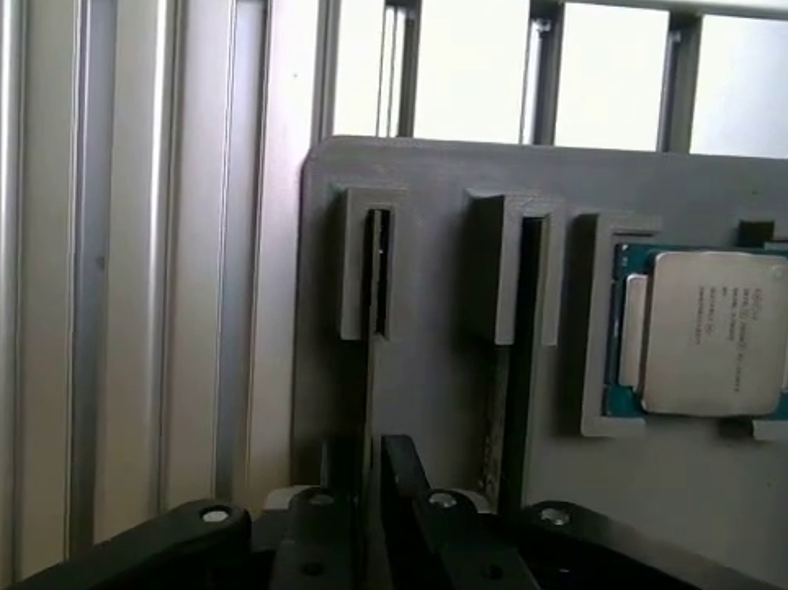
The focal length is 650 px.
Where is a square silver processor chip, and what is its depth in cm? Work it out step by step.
Position in the image: (718, 304)
Edge pixels: (709, 416), (723, 251)
Size in pixels = sqrt((723 - 709)^2 + (416 - 251)^2) = 166 px
Actual size ≈ 4.3 cm
Distance from the camera = focal length * actual size / size in pixels = 650 * 4.3 / 166 = 16.8 cm
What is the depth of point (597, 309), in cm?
16.5
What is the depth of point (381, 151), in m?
0.171
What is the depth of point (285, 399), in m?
0.179
